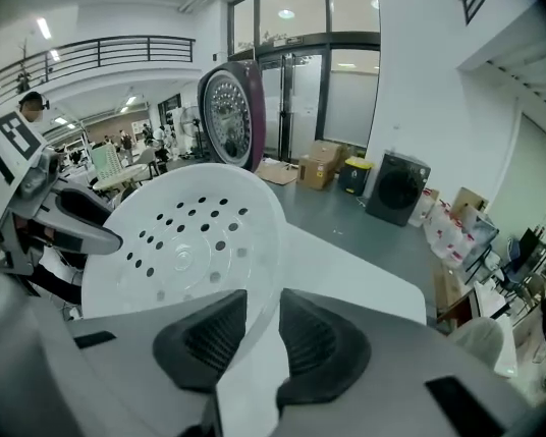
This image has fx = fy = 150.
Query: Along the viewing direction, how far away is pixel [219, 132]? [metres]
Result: 0.372
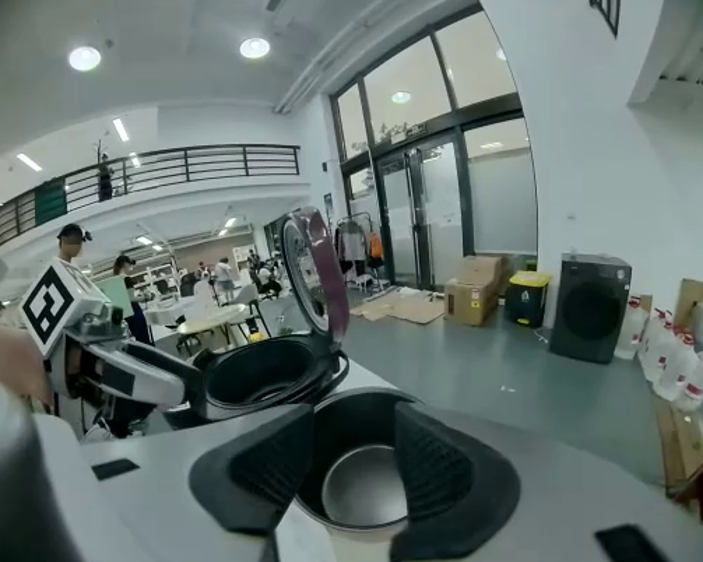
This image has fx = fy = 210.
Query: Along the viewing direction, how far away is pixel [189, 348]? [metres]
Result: 2.418
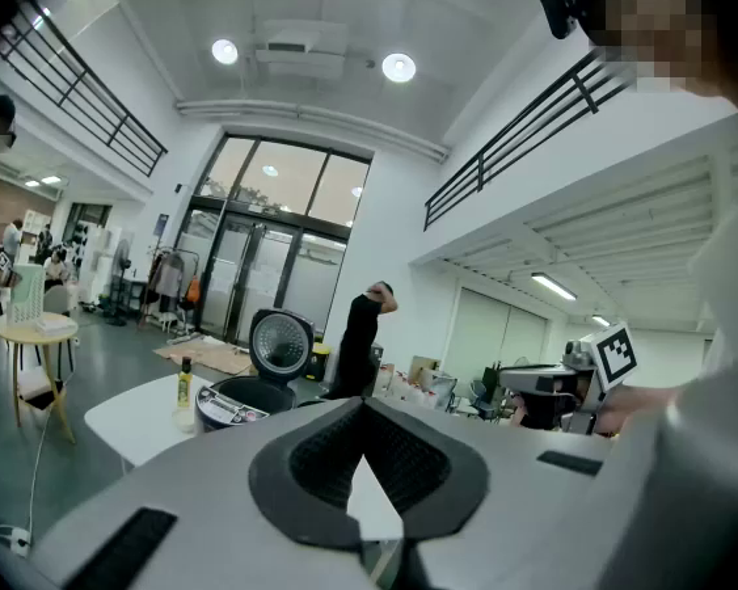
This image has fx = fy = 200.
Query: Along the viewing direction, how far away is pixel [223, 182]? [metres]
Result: 3.274
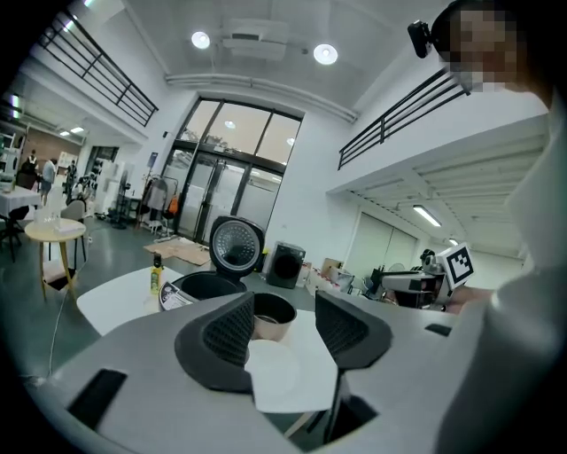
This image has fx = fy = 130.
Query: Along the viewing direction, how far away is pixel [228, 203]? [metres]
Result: 3.309
